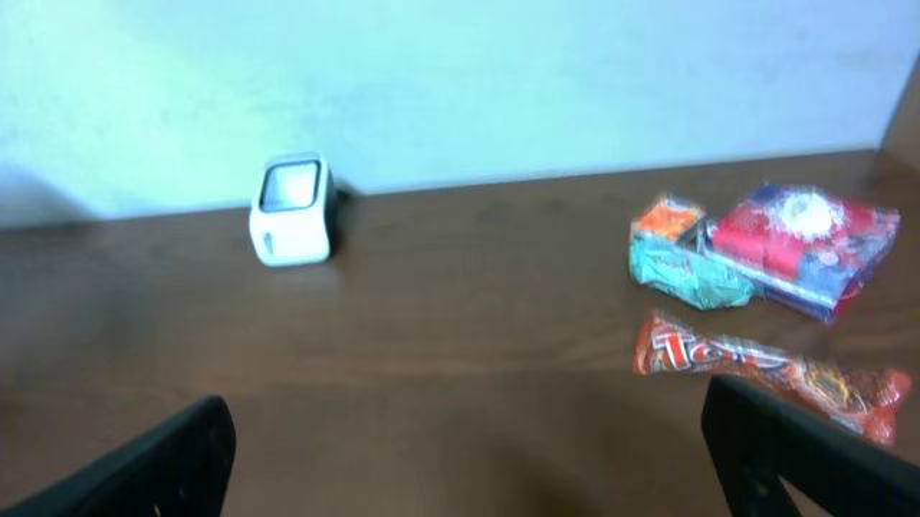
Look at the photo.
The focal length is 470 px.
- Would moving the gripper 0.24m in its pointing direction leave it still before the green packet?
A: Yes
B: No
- A
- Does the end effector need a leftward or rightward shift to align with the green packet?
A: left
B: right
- B
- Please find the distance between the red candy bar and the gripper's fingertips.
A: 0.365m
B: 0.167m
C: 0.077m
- A
